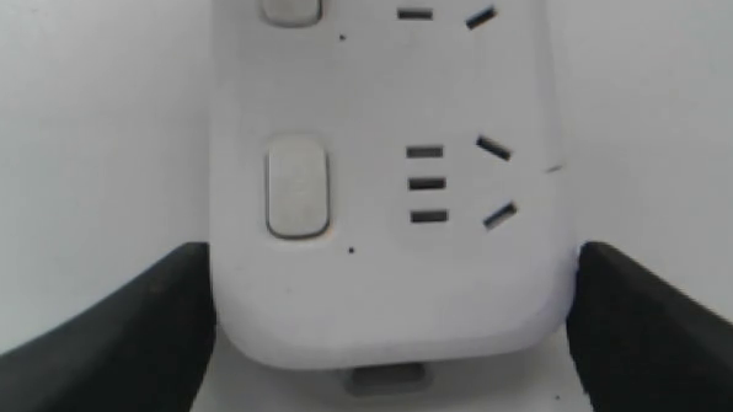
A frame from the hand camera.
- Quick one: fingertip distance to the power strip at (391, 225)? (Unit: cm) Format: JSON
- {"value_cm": 1.9}
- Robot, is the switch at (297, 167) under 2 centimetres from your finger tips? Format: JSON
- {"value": false}
